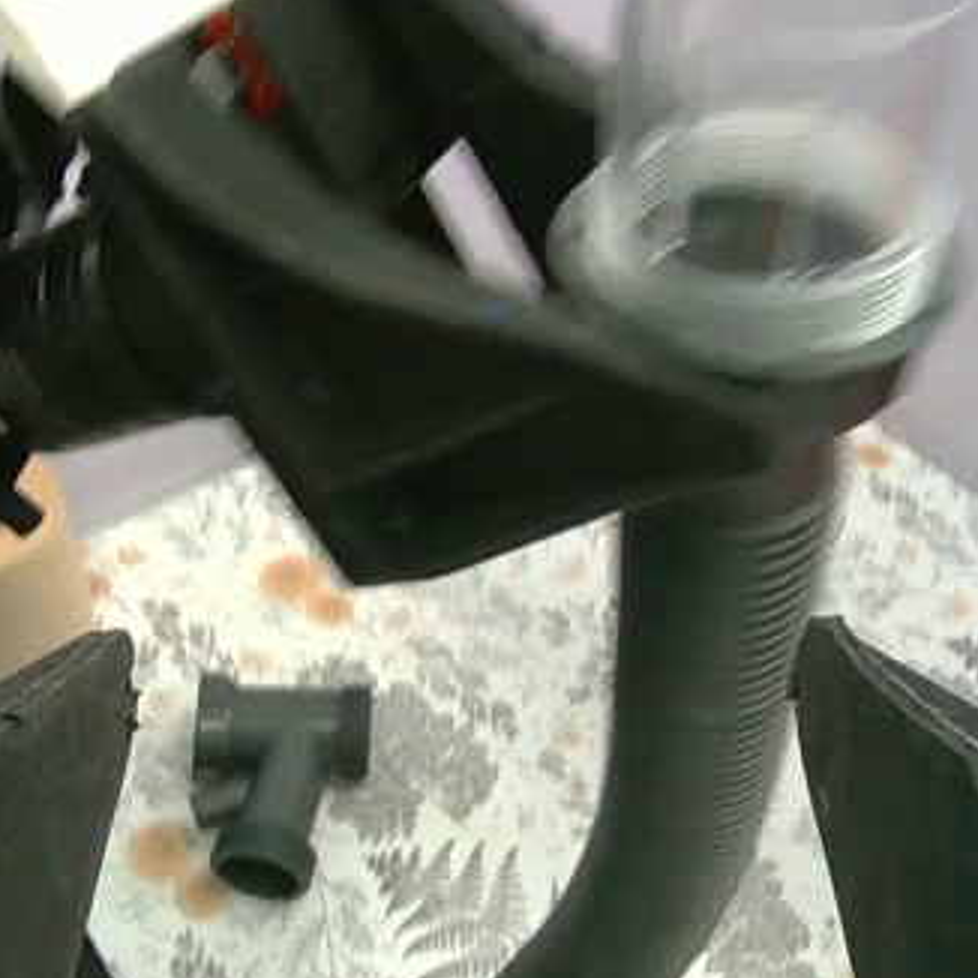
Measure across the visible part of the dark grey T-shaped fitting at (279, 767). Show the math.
Physical size ≈ 11.9 cm
Opposite edges: (268, 898), (286, 689)
Apparent size = √((286 − 268)² + (898 − 689)²) = 210 px
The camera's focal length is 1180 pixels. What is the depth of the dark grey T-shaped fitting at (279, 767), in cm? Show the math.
Depth = focal length × physical size ÷ apparent size = 1180 × 11.9 ÷ 210 = 66.9 cm
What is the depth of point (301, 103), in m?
0.226
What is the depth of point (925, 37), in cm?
15.8
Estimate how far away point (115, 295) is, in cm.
24.8
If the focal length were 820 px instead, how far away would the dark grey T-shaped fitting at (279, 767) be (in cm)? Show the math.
Depth = focal length × physical size ÷ apparent size = 820 × 11.9 ÷ 210 = 46.5 cm
